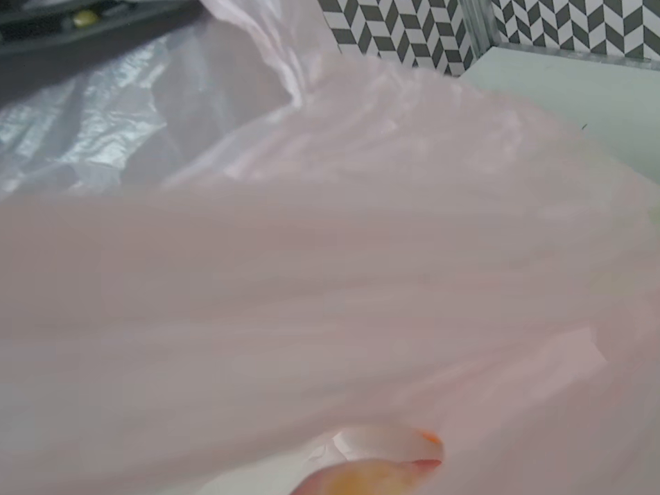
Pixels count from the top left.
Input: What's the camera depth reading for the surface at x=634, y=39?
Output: around 20.0 inches
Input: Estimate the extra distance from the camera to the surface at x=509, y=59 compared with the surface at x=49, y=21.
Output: around 20.5 inches
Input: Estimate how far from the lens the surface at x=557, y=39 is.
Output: around 23.6 inches
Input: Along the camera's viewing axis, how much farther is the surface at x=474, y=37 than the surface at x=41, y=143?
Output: around 23.8 inches
